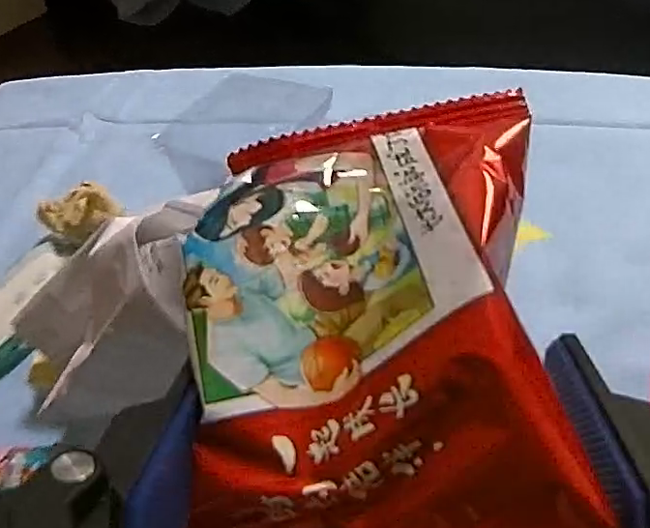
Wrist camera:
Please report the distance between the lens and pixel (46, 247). approx. 28.2 centimeters
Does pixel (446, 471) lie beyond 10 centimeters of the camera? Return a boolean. false
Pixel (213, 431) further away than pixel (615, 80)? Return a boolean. false
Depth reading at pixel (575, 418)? approx. 9.0 centimeters
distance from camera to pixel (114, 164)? approx. 34.6 centimeters
